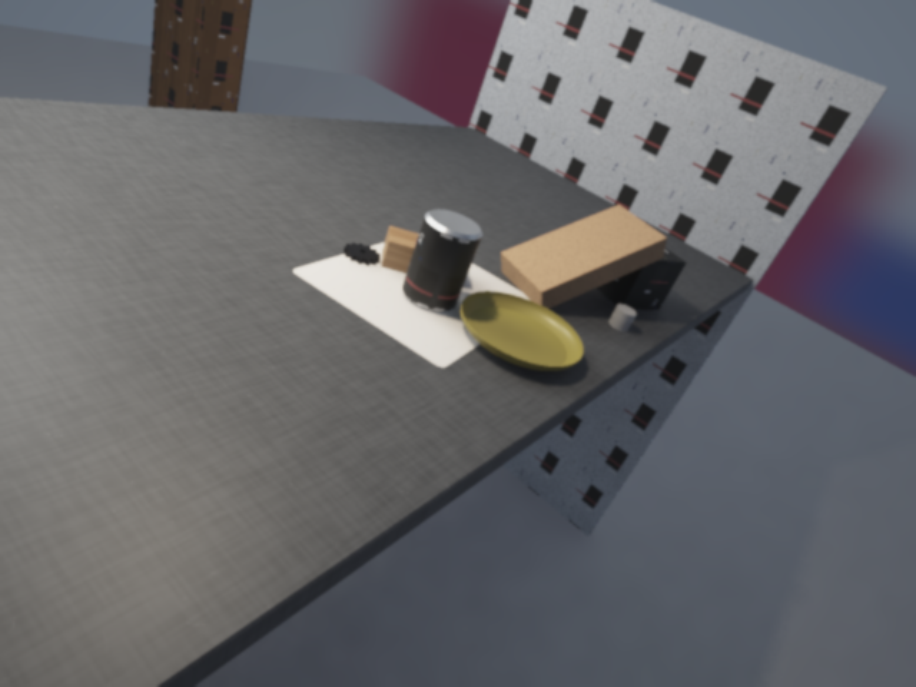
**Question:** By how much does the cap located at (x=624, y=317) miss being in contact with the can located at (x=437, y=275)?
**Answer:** 261 millimetres.

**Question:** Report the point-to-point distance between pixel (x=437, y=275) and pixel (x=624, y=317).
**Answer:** 320 millimetres.

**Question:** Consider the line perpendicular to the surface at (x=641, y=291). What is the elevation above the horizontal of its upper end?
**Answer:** 0°.

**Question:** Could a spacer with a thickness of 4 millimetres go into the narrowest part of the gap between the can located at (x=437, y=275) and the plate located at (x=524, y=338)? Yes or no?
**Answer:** Yes.

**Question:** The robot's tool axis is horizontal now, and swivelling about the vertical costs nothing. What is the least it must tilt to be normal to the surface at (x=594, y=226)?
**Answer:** 63°.

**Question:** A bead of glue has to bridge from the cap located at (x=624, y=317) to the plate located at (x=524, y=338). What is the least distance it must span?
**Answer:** 127 millimetres.

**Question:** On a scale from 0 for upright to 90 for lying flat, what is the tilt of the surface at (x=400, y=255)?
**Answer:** 0°.

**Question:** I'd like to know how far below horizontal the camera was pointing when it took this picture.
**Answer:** 30°.

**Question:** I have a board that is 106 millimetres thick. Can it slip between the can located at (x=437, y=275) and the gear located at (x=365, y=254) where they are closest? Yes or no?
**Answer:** No.

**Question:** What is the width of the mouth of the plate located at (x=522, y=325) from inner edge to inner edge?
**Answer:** 162 millimetres.

